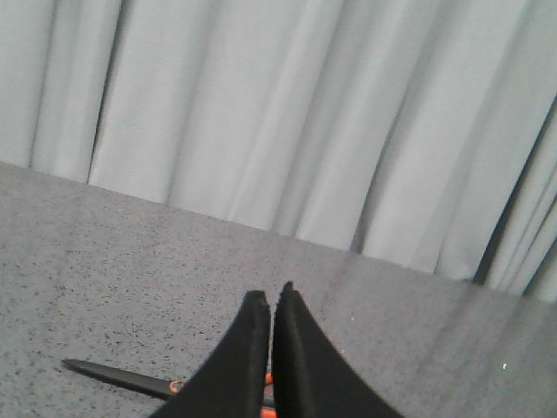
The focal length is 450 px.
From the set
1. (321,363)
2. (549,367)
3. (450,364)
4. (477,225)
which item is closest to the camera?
(321,363)

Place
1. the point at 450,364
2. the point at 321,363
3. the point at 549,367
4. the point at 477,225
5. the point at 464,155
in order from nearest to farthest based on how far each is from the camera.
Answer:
the point at 321,363, the point at 450,364, the point at 549,367, the point at 464,155, the point at 477,225

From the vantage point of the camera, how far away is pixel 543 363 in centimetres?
59.0

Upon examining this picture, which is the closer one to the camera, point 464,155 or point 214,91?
point 214,91

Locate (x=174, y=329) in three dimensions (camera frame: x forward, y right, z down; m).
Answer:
(0.396, -0.089, 0.104)

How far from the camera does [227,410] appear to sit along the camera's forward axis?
0.066 metres

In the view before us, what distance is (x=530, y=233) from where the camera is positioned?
0.751 metres

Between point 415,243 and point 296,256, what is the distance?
0.213 m

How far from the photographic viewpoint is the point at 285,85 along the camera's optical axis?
22.78 inches

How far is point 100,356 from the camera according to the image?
1.113ft

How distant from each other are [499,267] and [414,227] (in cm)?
19.0

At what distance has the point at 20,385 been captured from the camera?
0.293m

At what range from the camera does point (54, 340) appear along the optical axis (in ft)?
1.107

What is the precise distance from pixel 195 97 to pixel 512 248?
0.567m

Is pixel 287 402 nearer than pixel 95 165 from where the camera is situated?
Yes

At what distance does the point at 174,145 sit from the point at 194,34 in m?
0.145

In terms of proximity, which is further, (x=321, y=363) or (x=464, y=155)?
(x=464, y=155)

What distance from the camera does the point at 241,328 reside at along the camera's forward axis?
0.301 feet

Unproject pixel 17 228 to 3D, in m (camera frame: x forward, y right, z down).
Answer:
(0.455, -0.260, 0.019)

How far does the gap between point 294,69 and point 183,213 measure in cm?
24.5

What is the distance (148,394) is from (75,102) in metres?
0.392

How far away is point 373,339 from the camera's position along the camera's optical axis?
1.637 ft

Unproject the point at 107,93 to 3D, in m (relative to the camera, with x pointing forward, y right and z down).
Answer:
(0.574, -0.217, -0.146)
